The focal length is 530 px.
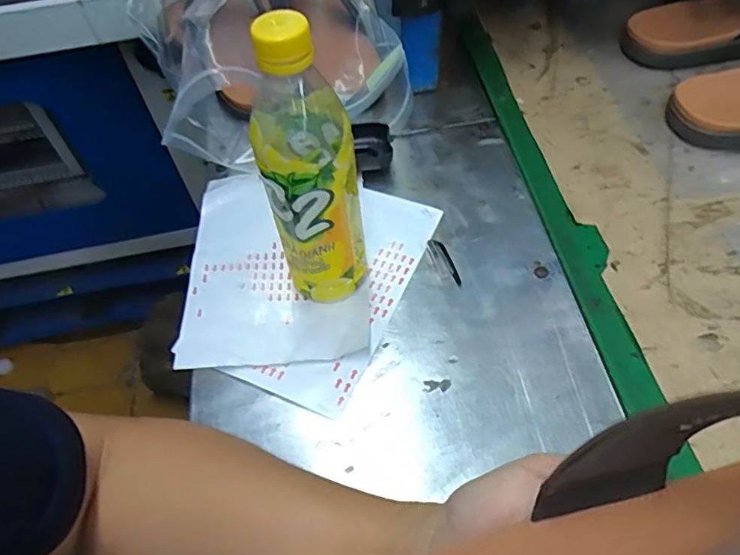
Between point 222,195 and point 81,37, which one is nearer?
point 222,195

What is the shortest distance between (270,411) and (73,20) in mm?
621

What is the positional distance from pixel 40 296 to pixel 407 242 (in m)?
1.158

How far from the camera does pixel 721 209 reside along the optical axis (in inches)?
17.94

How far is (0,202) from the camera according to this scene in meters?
1.150

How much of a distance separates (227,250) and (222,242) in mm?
12

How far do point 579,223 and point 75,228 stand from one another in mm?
1078

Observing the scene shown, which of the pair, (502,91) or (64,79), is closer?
(502,91)

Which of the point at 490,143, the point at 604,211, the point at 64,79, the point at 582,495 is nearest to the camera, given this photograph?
the point at 582,495

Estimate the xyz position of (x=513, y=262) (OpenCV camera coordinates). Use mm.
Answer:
(117, -12, 435)

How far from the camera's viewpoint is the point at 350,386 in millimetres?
381

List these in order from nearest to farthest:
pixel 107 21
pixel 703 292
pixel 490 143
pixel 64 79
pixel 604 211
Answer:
pixel 703 292 → pixel 604 211 → pixel 490 143 → pixel 107 21 → pixel 64 79

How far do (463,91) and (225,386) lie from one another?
1.266 feet

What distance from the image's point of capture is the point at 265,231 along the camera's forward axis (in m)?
0.463

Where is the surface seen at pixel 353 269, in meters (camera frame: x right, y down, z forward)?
(-0.012, -0.006, 0.397)

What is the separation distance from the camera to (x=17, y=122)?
1.009 m

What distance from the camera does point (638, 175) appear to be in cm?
48.2

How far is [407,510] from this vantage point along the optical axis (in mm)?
262

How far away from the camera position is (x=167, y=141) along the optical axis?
465 mm

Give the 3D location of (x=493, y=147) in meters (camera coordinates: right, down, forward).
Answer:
(0.120, -0.126, 0.515)

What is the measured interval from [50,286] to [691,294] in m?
1.311

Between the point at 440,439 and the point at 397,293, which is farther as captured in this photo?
the point at 397,293

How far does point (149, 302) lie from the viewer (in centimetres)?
132.3
